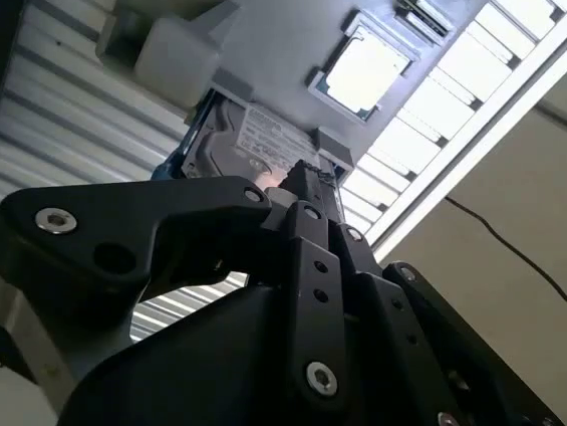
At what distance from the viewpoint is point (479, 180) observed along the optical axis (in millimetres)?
1207

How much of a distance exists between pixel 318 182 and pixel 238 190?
0.166 feet

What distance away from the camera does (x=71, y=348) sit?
67 mm

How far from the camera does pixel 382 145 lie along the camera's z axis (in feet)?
1.10

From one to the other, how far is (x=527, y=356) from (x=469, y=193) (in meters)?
1.00

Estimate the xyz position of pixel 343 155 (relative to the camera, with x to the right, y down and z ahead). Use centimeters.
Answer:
(4.7, -4.5, 31.0)

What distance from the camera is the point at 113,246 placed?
0.07m

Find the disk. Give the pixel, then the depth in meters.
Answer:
(267, 143), 0.253 meters

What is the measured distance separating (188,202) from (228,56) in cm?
22.7

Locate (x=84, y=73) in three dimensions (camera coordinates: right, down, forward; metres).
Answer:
(-0.155, -0.109, 0.309)

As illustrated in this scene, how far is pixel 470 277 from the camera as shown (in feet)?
4.81

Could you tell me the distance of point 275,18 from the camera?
0.28 meters

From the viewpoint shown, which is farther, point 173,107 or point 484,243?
point 484,243

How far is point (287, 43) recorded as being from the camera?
0.29m

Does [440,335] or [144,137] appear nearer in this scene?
[440,335]

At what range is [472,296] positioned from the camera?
1.53m

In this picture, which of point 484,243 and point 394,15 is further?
point 484,243

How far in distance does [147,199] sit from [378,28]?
244 mm
